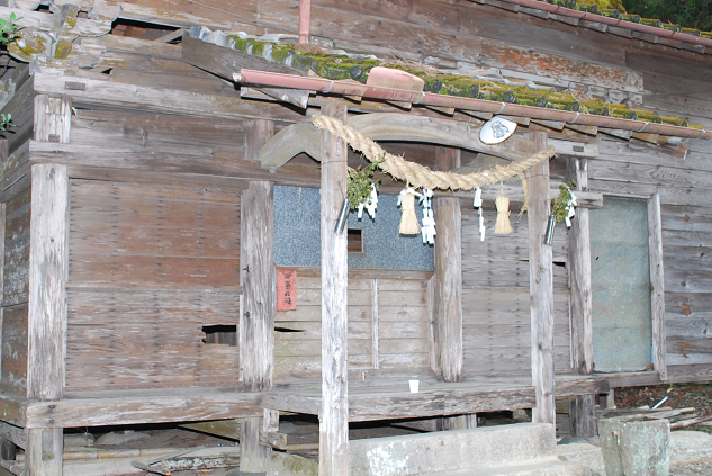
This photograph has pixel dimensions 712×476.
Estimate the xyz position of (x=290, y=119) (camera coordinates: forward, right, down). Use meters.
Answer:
(8.26, -0.68, -1.22)

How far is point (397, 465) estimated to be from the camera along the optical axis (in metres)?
6.37

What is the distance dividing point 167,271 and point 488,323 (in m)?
3.80

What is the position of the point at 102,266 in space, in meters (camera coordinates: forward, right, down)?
(7.35, -2.34, 0.26)

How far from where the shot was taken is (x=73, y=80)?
7167mm

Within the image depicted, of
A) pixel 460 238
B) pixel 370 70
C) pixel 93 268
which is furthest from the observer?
pixel 460 238

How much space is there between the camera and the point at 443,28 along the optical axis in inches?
366

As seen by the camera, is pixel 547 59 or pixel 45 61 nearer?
pixel 45 61

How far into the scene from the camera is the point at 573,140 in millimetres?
8874

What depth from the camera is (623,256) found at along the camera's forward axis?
10380mm

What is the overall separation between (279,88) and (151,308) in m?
2.70

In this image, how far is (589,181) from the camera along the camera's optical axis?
397 inches

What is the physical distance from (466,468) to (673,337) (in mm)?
4945

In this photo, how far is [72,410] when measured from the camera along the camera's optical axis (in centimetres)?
690

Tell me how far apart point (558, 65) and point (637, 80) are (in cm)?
133

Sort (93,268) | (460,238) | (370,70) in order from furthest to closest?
(460,238) → (93,268) → (370,70)

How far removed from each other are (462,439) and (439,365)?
2191 mm

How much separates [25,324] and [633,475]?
5.95 meters

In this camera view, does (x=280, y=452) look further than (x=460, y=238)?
No

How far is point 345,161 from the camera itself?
6.29m

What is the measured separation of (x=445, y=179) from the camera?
704cm

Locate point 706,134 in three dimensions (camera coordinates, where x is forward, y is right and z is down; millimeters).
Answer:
(8035, 3441, -1020)

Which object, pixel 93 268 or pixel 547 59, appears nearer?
pixel 93 268
